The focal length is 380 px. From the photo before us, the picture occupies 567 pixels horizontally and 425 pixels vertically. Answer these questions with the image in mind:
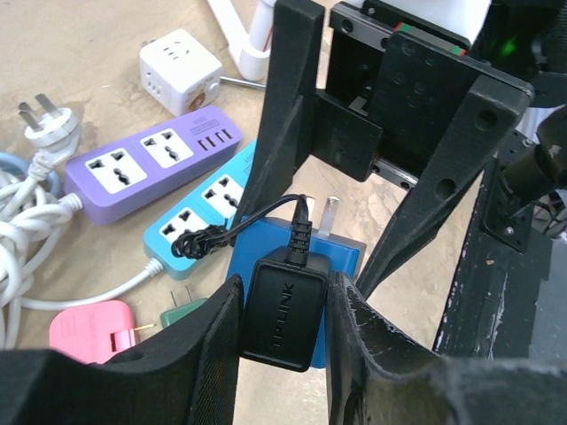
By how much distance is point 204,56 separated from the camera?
379mm

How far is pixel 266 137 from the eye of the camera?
188mm

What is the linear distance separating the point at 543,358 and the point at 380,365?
470 mm

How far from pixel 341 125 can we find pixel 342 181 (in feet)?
0.781

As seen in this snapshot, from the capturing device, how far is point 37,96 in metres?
0.270

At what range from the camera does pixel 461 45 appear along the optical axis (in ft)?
0.490

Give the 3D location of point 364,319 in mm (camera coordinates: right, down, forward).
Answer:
(21, 27, 95)

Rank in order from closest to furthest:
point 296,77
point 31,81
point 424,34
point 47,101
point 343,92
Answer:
1. point 424,34
2. point 296,77
3. point 343,92
4. point 47,101
5. point 31,81

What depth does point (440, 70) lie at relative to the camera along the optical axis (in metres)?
0.149

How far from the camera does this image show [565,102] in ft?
0.777

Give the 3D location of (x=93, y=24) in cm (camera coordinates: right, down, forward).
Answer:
(-20.5, -20.3, 42.5)

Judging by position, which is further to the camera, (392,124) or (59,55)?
(59,55)

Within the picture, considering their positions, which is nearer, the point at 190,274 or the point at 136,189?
the point at 136,189

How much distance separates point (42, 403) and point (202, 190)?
32.6 centimetres

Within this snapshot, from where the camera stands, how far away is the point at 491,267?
447 millimetres

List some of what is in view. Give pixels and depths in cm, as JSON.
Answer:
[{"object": "white cube socket", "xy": [182, 71], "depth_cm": 36.5}, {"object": "pink plug", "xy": [94, 330], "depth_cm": 29.8}, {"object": "teal power strip", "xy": [205, 208], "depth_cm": 34.6}, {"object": "purple power strip", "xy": [151, 168], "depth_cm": 32.6}, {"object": "black plug", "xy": [284, 314], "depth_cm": 12.6}]

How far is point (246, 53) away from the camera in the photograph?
0.412 m

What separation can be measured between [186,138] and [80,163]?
0.300 feet
